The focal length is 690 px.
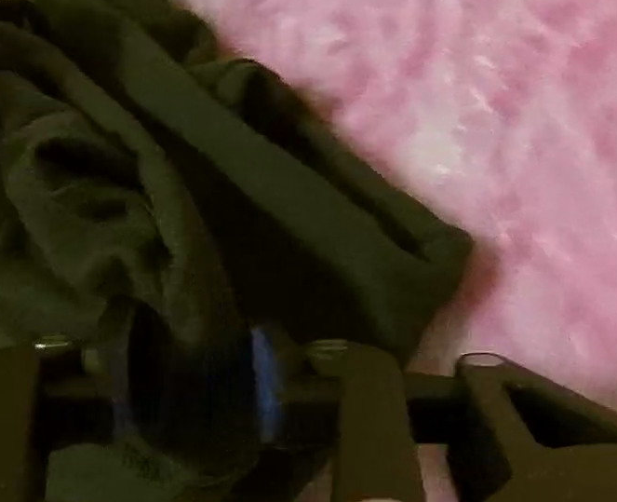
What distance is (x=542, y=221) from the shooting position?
15.2 cm

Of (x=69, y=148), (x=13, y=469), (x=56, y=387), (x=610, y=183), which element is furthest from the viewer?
(x=69, y=148)

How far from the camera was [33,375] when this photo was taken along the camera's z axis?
0.276 ft

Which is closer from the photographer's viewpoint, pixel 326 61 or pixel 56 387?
pixel 56 387

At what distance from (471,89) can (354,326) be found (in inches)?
2.52

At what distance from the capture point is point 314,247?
0.159 metres

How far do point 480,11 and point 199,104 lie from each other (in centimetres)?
7.8

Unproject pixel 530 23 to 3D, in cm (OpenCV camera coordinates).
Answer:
(5.6, -5.2, 15.7)

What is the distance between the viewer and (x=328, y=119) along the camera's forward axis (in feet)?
0.604

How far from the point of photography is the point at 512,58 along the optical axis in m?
0.160

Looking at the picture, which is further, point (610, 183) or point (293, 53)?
point (293, 53)

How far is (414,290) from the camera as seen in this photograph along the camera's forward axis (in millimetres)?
156

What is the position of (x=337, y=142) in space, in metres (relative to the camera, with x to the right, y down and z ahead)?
(0.007, -0.027, 0.175)

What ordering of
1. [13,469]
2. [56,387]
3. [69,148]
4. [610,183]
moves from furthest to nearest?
[69,148]
[610,183]
[56,387]
[13,469]

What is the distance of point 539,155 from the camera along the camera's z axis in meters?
0.154

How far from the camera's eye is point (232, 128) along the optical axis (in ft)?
0.567

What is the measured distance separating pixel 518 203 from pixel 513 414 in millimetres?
84

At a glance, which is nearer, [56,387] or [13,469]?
[13,469]

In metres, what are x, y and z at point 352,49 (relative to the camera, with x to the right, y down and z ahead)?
(0.013, -0.056, 0.191)

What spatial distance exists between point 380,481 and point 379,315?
0.087 meters

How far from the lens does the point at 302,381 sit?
9.7 centimetres

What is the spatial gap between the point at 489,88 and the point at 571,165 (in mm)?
29
